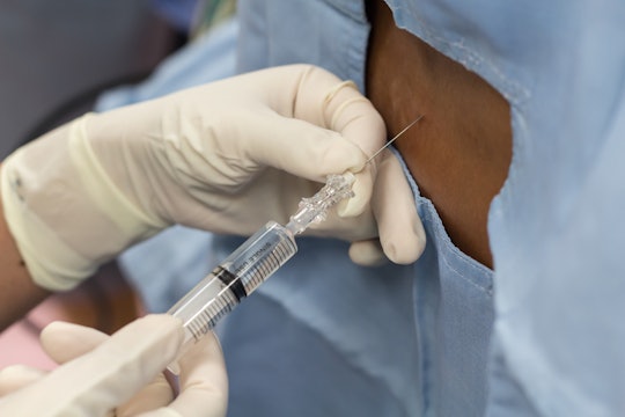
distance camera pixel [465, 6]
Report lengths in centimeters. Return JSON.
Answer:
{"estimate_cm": 38.5}
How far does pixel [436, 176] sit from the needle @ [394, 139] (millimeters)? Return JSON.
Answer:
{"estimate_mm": 27}
